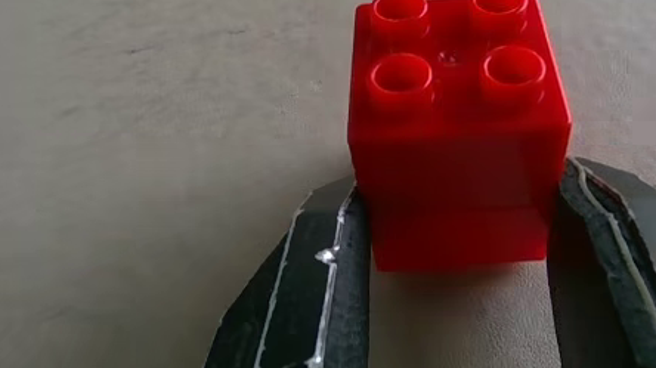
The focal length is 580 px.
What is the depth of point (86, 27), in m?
0.152
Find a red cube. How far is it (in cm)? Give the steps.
Pixel: (457, 117)
Edge pixels: (348, 137), (569, 118)
Size in pixels = sqrt((569 - 348)^2 + (137 - 118)^2) = 222 px
Physical size: about 3.1 cm
Depth = focal length * physical size / size in pixels = 580 * 3.1 / 222 = 8.1 cm
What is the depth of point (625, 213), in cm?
7.4
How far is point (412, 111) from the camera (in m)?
0.083
